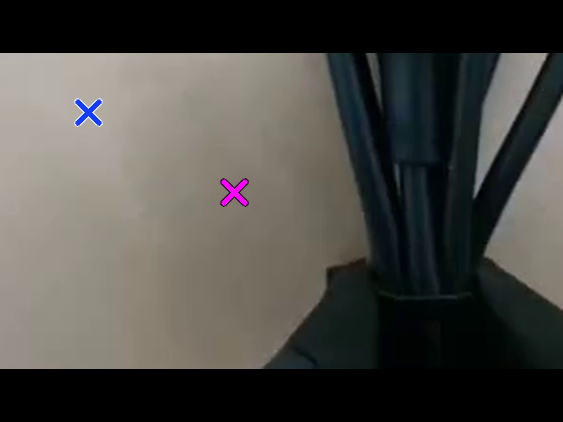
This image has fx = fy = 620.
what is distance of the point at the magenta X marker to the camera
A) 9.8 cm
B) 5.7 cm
A)

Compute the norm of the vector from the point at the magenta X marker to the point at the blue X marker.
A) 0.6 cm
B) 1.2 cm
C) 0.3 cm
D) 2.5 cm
D)

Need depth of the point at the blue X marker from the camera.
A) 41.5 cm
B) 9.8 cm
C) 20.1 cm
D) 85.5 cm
B)

